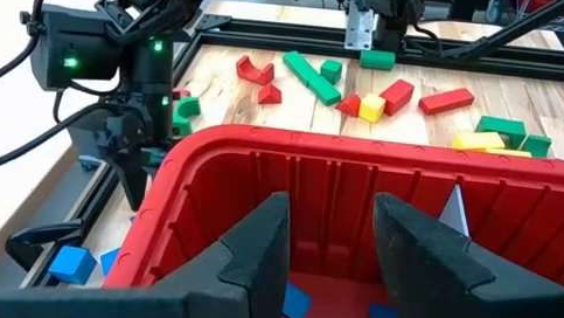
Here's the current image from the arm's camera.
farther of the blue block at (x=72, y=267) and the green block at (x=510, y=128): The green block.
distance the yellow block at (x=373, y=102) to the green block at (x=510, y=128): 8.1 inches.
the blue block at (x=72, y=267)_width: 1.6 inches.
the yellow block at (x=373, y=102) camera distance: 23.4 inches.
